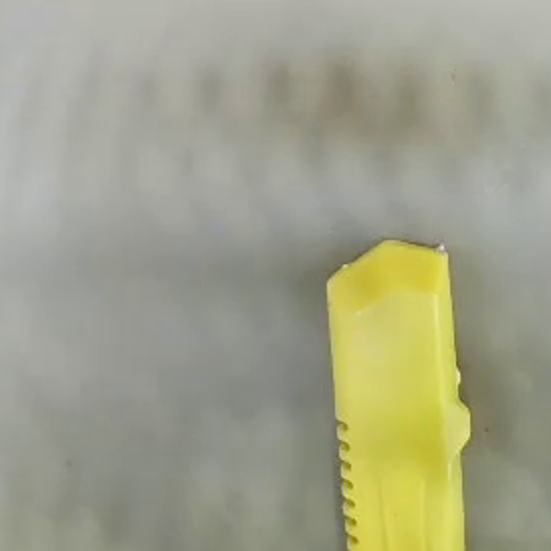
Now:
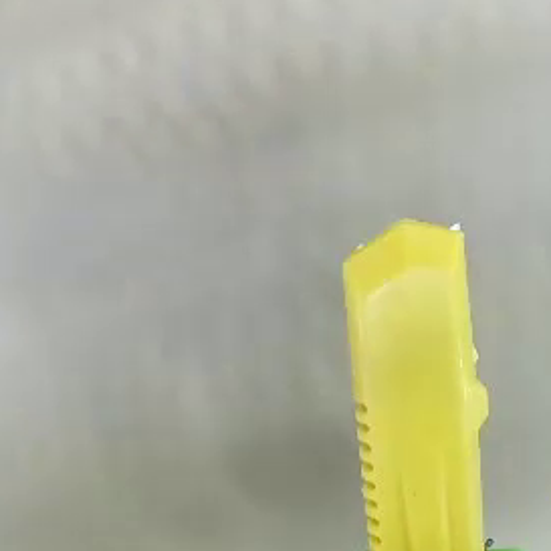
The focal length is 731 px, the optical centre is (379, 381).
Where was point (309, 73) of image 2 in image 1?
out of view
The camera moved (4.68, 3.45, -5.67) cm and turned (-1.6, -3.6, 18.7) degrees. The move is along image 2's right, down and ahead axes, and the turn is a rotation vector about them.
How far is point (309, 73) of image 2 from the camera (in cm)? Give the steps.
Match in image 1: out of view, so can't triangulate
Depth by eye ≈ 17.8 cm
